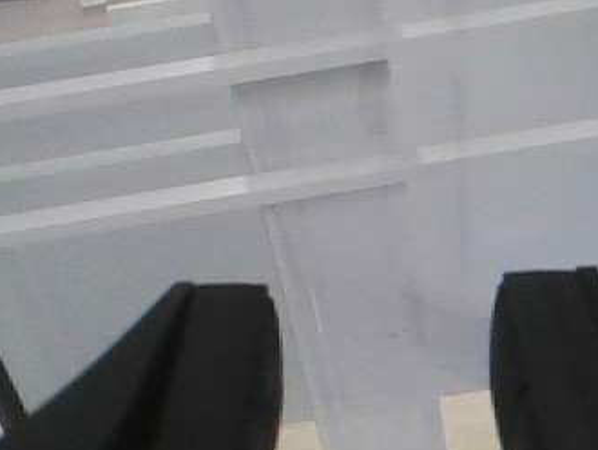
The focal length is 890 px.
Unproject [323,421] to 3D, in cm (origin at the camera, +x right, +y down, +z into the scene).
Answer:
(1.5, 10.9, 52.4)

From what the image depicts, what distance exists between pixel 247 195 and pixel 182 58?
7.1 cm

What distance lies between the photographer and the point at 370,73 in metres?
0.415

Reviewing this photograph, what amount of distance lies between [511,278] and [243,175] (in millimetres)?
318

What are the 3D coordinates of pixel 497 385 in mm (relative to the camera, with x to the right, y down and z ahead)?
(24, 19, 109)

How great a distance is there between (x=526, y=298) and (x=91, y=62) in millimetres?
364

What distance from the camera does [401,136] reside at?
446 mm

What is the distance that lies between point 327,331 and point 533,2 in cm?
20.2

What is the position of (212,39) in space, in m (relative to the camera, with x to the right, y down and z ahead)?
(-0.038, -0.080, 0.387)

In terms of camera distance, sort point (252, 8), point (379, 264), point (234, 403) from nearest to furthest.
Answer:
point (234, 403) < point (252, 8) < point (379, 264)

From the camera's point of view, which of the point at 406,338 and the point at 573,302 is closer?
the point at 573,302

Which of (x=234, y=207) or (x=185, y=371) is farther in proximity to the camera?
(x=234, y=207)

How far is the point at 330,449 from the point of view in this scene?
0.536 m

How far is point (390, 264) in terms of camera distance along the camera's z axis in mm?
493

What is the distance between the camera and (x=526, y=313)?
10.4 centimetres

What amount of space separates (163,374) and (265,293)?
0.062 ft

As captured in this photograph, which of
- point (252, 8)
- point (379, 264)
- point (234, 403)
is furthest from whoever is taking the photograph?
point (379, 264)

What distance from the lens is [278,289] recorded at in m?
0.461

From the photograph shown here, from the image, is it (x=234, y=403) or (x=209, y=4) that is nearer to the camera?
(x=234, y=403)

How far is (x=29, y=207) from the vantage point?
0.461 metres

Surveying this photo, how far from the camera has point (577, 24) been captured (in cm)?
37.0

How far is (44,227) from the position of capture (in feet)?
1.517

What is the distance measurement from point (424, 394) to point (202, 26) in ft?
0.871
